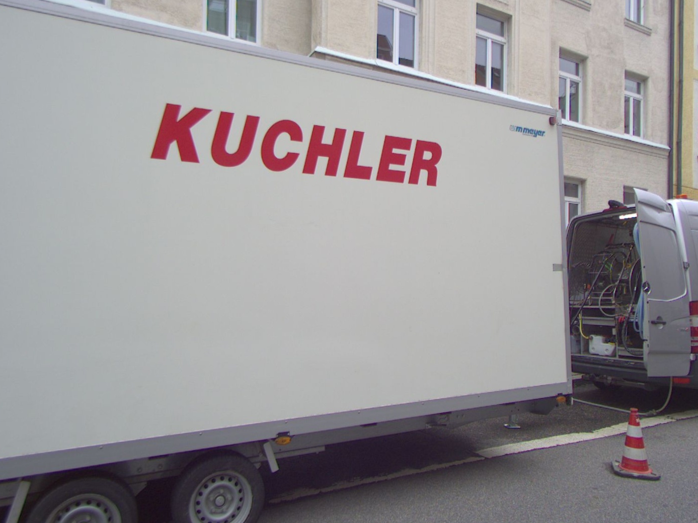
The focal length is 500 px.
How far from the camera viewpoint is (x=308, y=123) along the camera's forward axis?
3162 millimetres

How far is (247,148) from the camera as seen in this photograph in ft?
9.75

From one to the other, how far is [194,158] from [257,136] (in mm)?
406

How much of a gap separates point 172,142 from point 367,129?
127cm

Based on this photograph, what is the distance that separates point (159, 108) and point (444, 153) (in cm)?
196

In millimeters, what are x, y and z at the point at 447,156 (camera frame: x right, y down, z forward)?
(718, -746, 3654)

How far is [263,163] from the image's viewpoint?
3011 mm

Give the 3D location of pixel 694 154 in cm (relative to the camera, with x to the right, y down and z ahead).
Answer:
(1224, -365, 1756)

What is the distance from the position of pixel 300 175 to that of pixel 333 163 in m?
0.24

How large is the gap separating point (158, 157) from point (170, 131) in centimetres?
17

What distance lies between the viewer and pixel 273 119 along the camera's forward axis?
307 cm

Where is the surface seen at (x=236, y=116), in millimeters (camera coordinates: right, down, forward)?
(-669, -827, 2968)

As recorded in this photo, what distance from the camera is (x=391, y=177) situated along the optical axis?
135 inches

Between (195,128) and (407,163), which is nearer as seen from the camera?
(195,128)

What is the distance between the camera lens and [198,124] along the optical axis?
113 inches

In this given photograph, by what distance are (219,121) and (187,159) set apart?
0.31m

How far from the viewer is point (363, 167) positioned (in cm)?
334

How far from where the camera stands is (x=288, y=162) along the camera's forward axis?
309 centimetres

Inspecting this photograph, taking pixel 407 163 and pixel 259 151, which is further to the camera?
pixel 407 163

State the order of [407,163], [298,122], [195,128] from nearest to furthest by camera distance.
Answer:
1. [195,128]
2. [298,122]
3. [407,163]

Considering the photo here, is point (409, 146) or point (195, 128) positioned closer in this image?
point (195, 128)

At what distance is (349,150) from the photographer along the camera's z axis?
331 centimetres

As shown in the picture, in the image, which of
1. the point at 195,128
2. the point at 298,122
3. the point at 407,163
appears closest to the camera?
the point at 195,128
